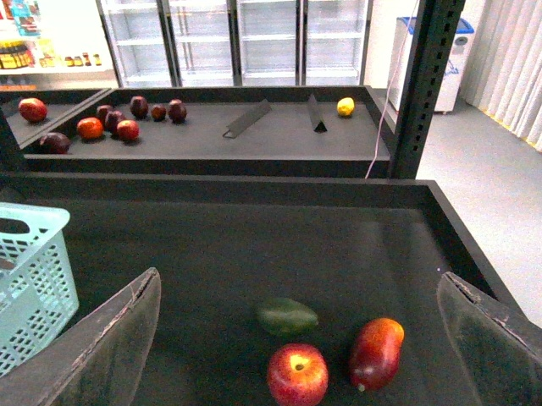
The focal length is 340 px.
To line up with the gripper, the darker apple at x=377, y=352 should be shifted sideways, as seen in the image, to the left.
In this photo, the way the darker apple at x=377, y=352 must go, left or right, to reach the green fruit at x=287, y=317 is left.
